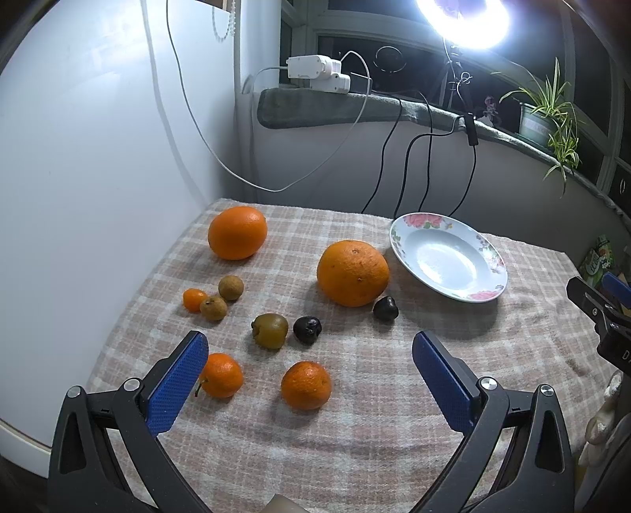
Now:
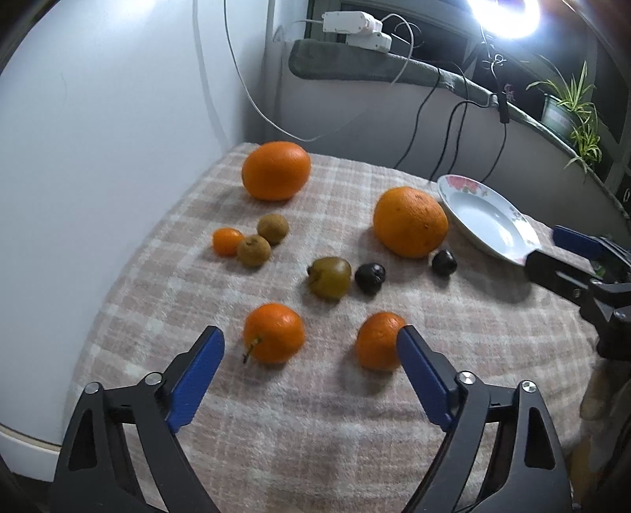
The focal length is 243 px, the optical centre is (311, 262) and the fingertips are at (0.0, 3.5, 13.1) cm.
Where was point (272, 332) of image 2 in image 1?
[212, 376]
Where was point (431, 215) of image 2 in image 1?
[365, 268]
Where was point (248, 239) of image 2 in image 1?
[208, 299]
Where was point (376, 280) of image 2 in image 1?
[309, 332]
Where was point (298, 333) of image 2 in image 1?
[234, 377]
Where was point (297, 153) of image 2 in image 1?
[252, 216]
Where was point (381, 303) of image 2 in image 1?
[316, 351]
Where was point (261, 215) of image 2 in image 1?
[224, 274]
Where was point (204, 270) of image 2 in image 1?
[177, 323]
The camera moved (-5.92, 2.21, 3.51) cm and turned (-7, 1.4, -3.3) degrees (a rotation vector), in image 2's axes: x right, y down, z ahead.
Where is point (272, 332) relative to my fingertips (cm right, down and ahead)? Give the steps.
In image 1: (212, 376)
Lens distortion: too large to triangulate
Estimated depth ≈ 12.8 cm
Right of the camera ≈ -2.2 cm
Down from the camera ≈ 3.8 cm
Offset = (right, down, depth) − fingertips = (-2.2, 3.8, 12.8) − (0.0, 3.5, 13.1) = (-2.2, 0.3, -0.3) cm
Between the fingers? maybe
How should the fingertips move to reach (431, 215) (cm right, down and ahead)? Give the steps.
In image 1: (365, 268)
Lens distortion: too large to triangulate
Estimated depth ≈ 19.3 cm
Right of the camera ≈ 10.6 cm
Down from the camera ≈ -4.1 cm
Offset = (right, down, depth) − fingertips = (10.6, -4.1, 19.3) − (0.0, 3.5, 13.1) = (10.6, -7.6, 6.2) cm
Between the fingers? no
